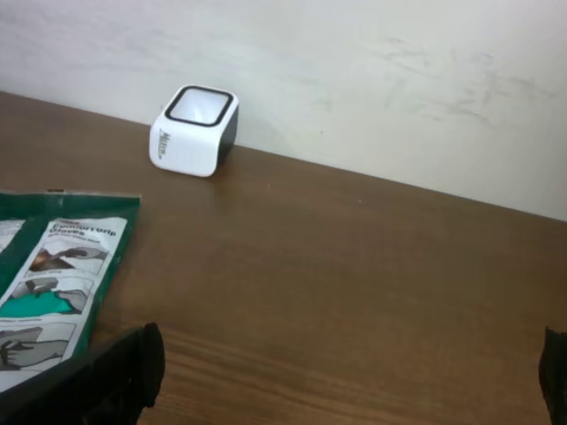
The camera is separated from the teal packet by thirty-three centimetres.
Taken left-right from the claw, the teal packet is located twenty-six centimetres left.
